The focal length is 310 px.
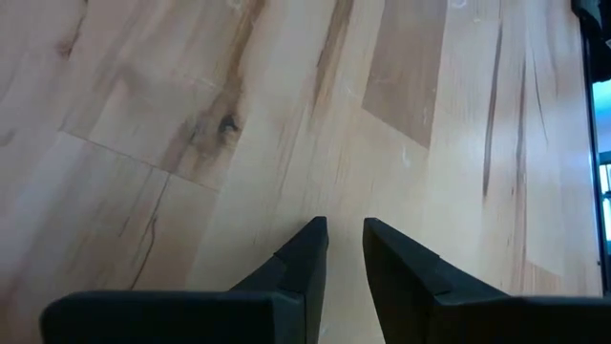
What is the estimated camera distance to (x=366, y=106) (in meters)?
0.136

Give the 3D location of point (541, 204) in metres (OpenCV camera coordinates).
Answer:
(0.154, 0.019, 0.202)

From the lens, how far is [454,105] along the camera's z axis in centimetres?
17.1

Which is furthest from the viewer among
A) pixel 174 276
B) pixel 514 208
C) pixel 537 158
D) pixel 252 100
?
pixel 537 158

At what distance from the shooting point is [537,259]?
187mm

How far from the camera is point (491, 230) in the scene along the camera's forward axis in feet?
0.550

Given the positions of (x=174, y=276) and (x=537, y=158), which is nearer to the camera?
(x=174, y=276)

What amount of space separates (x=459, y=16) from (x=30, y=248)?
0.760 feet

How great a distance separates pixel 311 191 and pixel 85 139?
7.1cm

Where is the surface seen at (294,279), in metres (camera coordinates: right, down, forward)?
(-0.003, 0.021, 0.062)

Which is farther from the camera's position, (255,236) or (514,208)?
(514,208)

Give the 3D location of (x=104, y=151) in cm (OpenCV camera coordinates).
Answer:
(-5.6, -0.7, 8.3)

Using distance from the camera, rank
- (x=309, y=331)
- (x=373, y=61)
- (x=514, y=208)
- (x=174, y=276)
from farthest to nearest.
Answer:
(x=514, y=208) > (x=373, y=61) > (x=174, y=276) > (x=309, y=331)

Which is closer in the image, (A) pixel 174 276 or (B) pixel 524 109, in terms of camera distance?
(A) pixel 174 276

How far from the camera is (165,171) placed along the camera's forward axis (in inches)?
3.56

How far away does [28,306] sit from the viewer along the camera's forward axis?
71 mm

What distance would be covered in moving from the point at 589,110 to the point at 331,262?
1.020 ft

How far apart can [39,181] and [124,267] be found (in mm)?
29

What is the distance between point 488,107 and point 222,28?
0.163m

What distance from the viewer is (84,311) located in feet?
0.120

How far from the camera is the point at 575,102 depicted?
264mm

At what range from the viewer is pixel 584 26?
1.023 ft

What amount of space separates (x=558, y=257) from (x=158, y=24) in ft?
0.841
